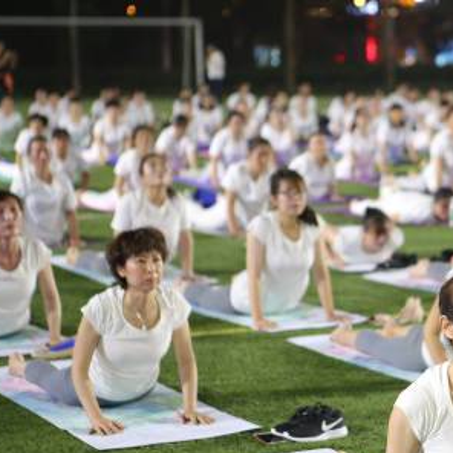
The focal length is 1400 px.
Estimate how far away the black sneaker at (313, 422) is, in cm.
584.4
